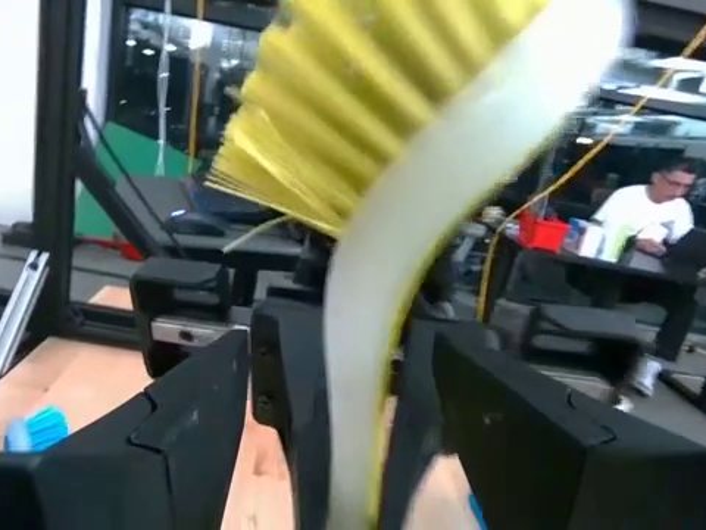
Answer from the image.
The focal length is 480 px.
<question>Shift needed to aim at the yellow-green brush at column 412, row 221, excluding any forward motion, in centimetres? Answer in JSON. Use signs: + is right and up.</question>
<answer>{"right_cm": 1.1, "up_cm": 3.1}</answer>
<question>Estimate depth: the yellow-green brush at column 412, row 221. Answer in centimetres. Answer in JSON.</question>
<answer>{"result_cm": 9.2}</answer>
